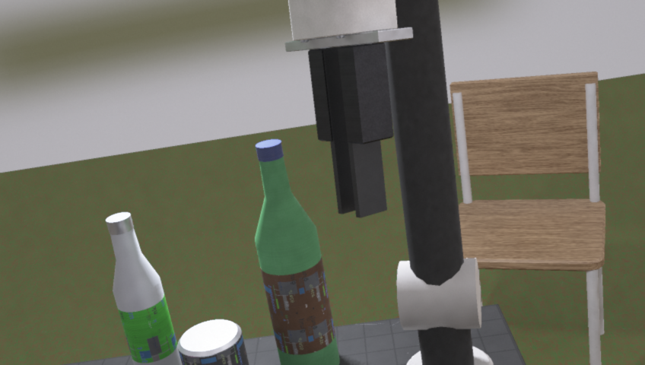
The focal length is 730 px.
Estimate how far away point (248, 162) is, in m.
4.699
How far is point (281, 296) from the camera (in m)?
0.869
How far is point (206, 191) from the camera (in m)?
4.287
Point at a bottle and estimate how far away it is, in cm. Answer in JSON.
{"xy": [141, 299], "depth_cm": 90.2}
